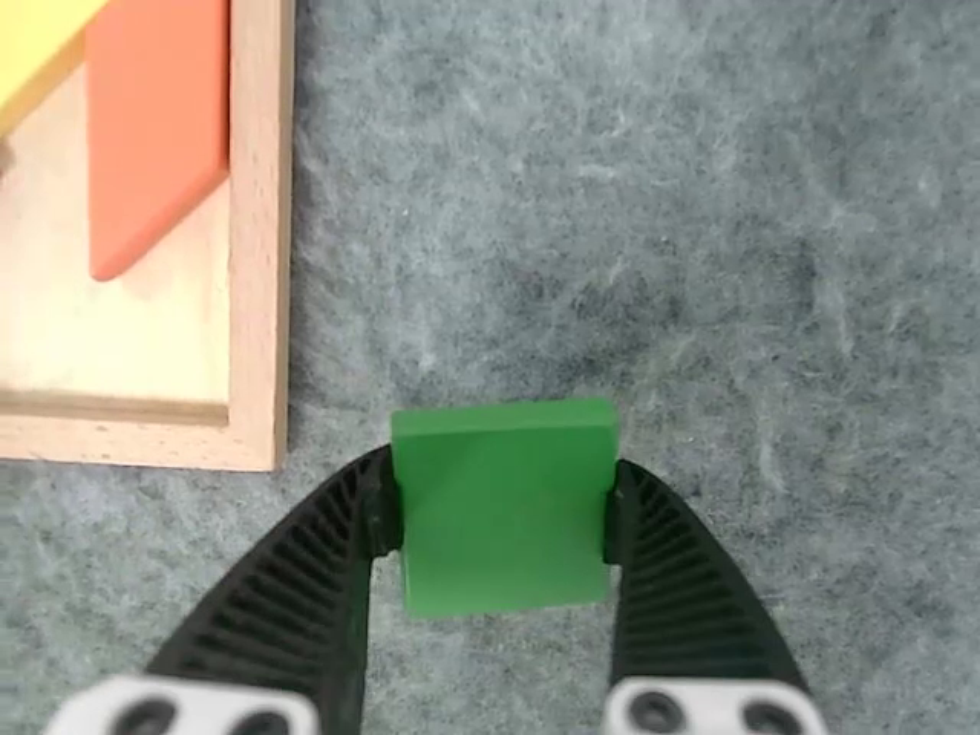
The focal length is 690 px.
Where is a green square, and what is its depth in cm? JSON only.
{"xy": [506, 486], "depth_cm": 12.4}
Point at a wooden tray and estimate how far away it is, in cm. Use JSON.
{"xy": [155, 366], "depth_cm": 15.5}
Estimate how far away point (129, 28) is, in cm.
13.5
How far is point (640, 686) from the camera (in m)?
0.075
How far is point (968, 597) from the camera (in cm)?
16.9
